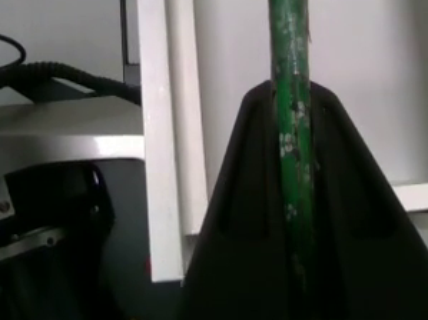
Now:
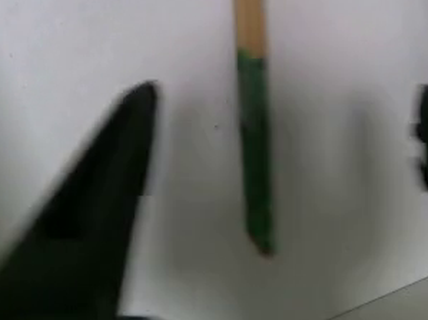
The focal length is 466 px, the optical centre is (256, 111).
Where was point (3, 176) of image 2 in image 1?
[222, 89]
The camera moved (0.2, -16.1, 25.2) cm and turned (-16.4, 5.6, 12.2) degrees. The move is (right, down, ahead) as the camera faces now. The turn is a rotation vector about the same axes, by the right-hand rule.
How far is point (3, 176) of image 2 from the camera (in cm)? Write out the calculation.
Same point in image 1: (222, 89)
Lens distortion: small
With the camera's turn undone = (222, 89) rotated by (16.4, -5.6, -12.2) degrees = (154, -37)
Disparity in y = -37 − 176 = -213 px
Pixels from centre = -37 − 111 = -148 px
Depth = (focal length × move down − pixels from centre × move ahead) ÷ disparity = (466 × (-16.1) − (-148) × 25.2) ÷ (-213) = (-7502.6 − (-3729.6)) ÷ (-213) = -3773 ÷ (-213) = 17.7 cm
